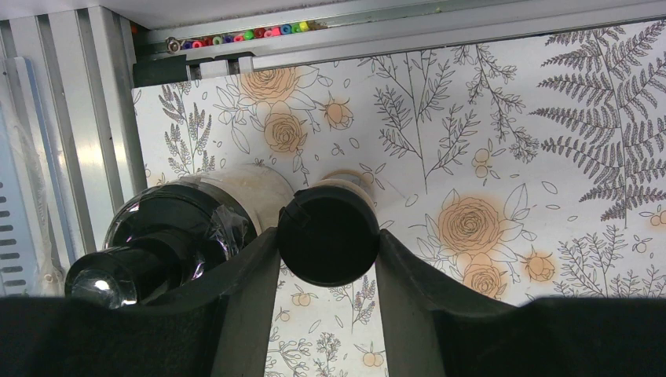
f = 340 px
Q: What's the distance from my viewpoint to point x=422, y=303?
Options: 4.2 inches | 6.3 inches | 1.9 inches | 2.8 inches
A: 2.8 inches
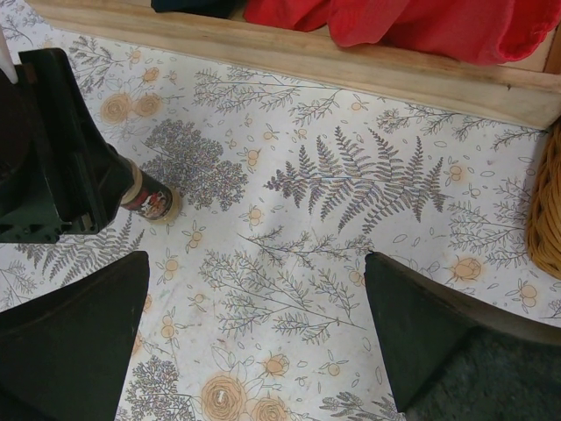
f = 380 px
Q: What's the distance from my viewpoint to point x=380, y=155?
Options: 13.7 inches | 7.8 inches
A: 13.7 inches
